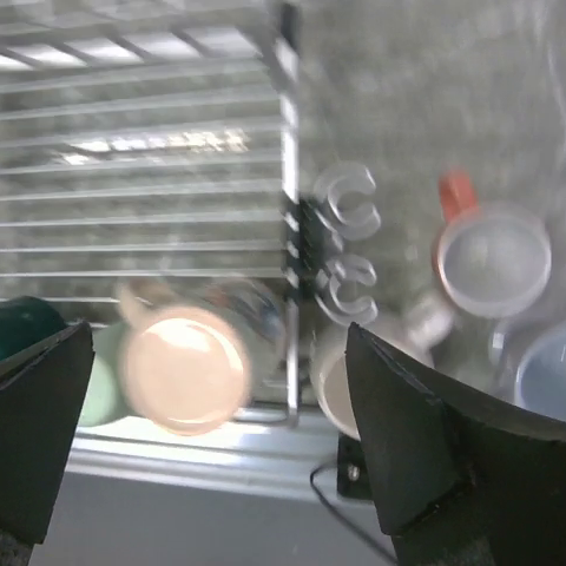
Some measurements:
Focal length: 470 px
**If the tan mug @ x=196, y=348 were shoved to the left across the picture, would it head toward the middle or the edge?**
the edge

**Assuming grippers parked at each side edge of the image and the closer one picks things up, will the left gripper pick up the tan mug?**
yes

